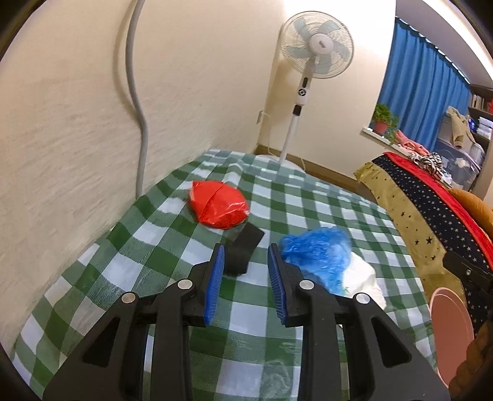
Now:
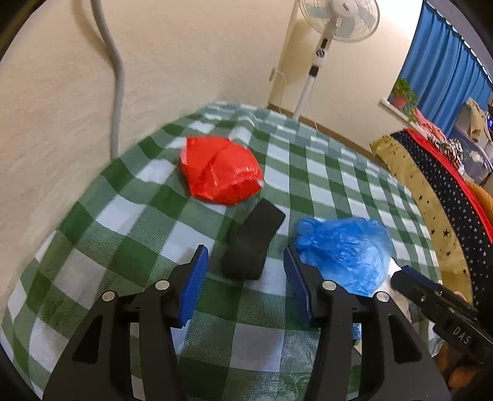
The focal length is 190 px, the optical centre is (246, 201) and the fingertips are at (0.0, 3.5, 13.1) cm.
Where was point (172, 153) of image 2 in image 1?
[182, 193]
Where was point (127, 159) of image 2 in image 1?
[150, 196]
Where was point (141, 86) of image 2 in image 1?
[158, 140]
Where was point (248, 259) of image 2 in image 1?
[238, 258]
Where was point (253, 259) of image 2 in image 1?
[241, 261]
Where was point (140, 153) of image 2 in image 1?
[159, 192]
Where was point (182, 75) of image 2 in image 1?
[185, 131]
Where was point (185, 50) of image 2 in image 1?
[187, 108]
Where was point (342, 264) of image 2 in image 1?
[315, 258]
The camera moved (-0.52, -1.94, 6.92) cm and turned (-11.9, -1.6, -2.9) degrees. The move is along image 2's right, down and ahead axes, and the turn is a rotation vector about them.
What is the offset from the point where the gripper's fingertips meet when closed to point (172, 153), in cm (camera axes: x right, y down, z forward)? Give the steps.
Match in image 1: (182, 193)
Lens distortion: too large to triangulate
Depth ≈ 18.3 cm
Right of the camera ≈ -7.7 cm
Down from the camera ≈ -5.0 cm
Offset = (right, down, depth) − fingertips = (-7.7, -5.0, 18.3) − (0.0, 3.5, 13.1) = (-7.7, -8.5, 5.2) cm
Would the fingertips close on that exact spot? no
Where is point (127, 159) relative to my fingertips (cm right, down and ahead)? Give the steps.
Match in image 1: (150, 196)
Lens distortion: too large to triangulate
Depth ≈ 14.7 cm
Right of the camera ≈ -11.0 cm
Down from the camera ≈ -3.8 cm
Offset = (right, down, depth) − fingertips = (-11.0, -3.8, 14.7) − (0.0, 3.5, 13.1) = (-11.0, -7.3, 1.6) cm
Would the fingertips close on that exact spot? no
